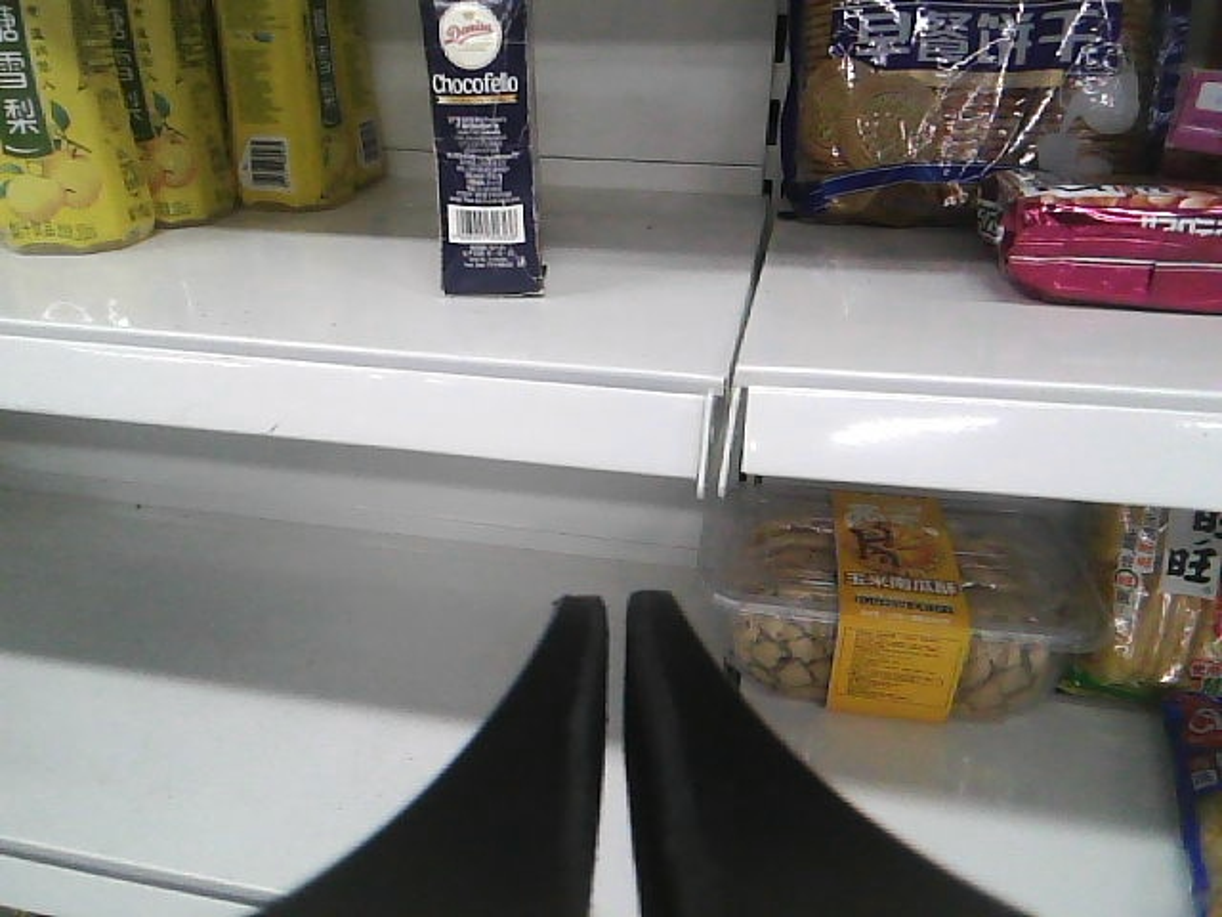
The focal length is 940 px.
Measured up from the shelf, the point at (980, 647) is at 0.07 m.
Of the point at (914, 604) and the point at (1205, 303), the point at (914, 604) is lower.
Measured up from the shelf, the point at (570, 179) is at 0.30 m.
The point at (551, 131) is 0.33 m above the shelf.
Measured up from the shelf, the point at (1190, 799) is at 0.02 m.
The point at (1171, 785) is 0.00 m above the shelf.
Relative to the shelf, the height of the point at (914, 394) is 0.31 m.
